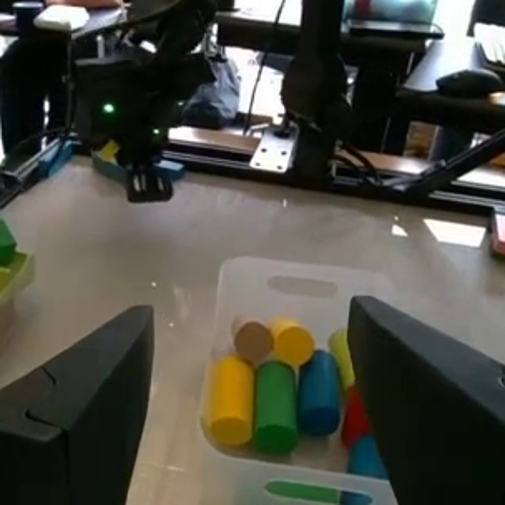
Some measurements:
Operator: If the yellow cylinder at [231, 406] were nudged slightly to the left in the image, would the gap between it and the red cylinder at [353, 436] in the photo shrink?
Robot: no
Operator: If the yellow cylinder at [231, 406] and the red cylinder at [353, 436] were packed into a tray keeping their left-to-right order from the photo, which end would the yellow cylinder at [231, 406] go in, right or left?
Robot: left
